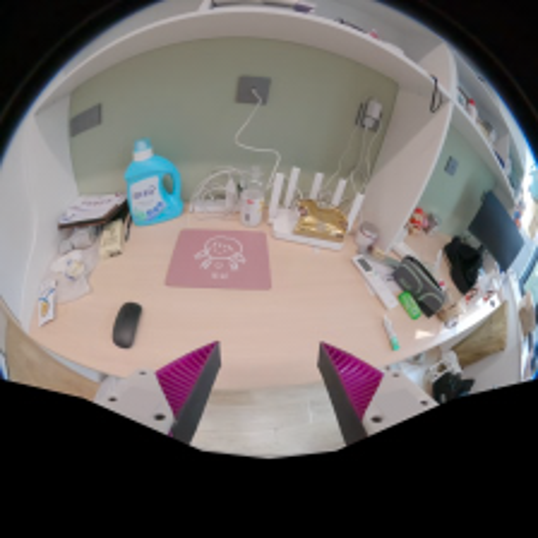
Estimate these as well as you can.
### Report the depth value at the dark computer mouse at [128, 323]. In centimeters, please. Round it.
About 35cm from the camera.

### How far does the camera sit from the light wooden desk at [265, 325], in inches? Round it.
It's about 17in away.

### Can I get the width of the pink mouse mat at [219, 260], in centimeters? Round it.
Looks like 26cm.

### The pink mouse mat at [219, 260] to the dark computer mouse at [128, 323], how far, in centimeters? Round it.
Somewhere around 28cm.

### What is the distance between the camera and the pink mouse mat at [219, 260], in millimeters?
The camera is 534mm from the pink mouse mat at [219, 260].

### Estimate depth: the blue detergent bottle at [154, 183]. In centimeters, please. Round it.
About 50cm.

